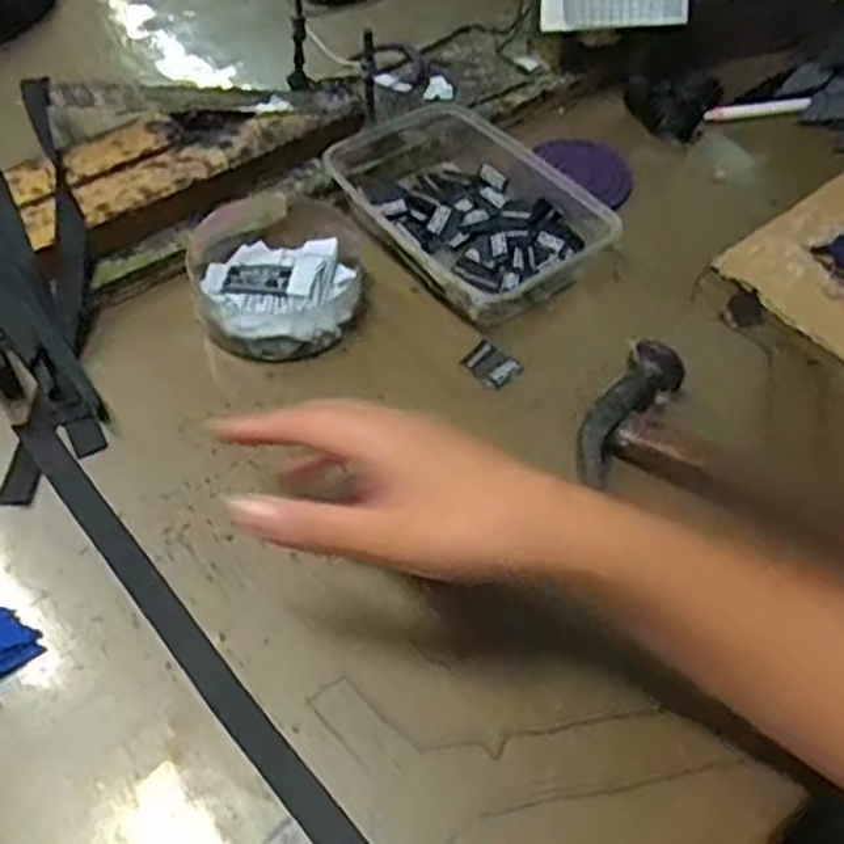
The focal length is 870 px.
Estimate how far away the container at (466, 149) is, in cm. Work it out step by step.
Opposite edges: (362, 128), (565, 289)
Actual size ≈ 16.7 cm
Size in the image = √((565 − 362)² + (289 − 128)²) = 259 px
Distance from the camera = focal length × actual size / size in the image = 870 × 16.7 / 259 = 56.1 cm
